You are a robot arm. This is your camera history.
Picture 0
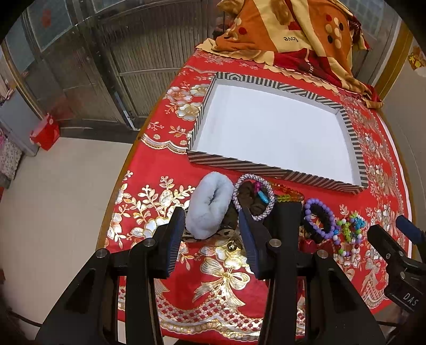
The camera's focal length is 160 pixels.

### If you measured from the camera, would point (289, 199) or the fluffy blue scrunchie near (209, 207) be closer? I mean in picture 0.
the fluffy blue scrunchie near (209, 207)

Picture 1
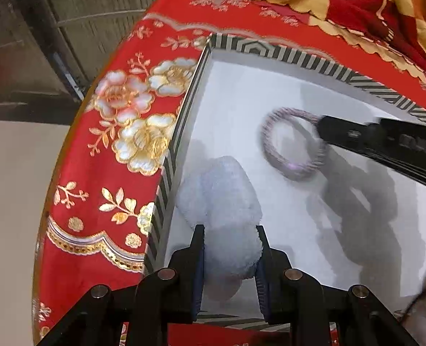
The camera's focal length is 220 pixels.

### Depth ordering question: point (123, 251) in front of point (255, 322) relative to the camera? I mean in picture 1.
nope

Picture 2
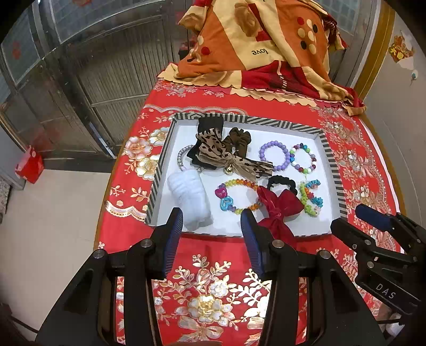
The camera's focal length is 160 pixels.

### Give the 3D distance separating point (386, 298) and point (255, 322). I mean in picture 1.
14.2 cm

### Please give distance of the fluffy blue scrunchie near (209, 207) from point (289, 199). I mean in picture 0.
11.2 cm

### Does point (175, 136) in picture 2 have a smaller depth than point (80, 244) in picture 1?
nope

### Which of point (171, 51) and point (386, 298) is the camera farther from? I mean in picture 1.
point (171, 51)

